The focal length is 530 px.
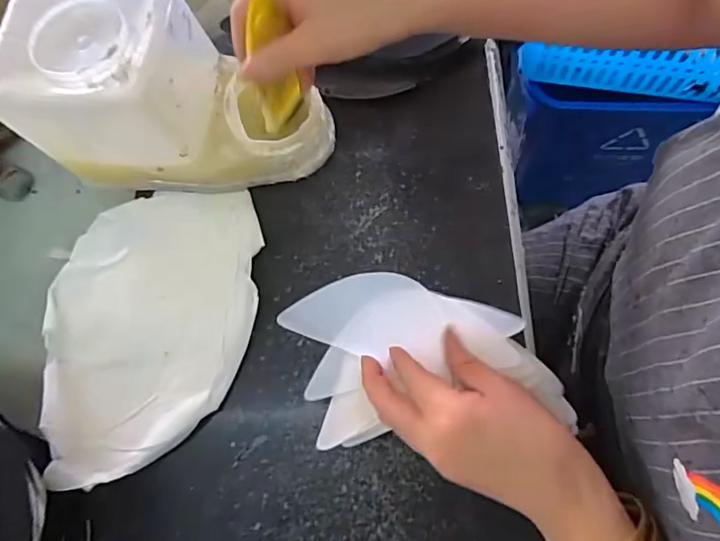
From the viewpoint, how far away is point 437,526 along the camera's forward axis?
1.114 feet

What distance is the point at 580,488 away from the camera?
268 millimetres

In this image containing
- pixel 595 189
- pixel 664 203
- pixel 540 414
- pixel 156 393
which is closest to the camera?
pixel 664 203

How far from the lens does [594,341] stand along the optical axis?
1.299 ft

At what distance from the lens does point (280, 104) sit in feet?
1.261

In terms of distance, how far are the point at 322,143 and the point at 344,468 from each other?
0.781 ft

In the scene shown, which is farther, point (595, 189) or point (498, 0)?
point (595, 189)

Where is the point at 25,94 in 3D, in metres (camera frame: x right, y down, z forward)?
(-0.205, -0.109, 0.336)

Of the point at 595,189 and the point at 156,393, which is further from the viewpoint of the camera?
the point at 595,189

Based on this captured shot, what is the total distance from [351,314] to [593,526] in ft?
0.644

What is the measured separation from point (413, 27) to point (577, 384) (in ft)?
0.960

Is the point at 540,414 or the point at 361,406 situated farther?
the point at 361,406

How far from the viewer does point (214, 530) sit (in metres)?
0.360

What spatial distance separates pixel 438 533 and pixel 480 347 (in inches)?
4.69

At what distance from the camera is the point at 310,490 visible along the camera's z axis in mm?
357

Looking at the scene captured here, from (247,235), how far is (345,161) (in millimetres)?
98

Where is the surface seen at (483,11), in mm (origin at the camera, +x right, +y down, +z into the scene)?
(76, -159, 310)

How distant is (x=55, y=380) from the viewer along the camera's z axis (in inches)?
15.20

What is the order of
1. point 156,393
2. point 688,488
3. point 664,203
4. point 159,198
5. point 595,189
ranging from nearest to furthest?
point 688,488, point 664,203, point 156,393, point 159,198, point 595,189

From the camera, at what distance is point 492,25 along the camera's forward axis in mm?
319

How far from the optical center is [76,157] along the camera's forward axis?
389 mm

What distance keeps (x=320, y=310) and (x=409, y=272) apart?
2.78 inches

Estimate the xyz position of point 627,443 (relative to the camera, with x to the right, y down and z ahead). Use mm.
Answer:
(154, 99, 295)
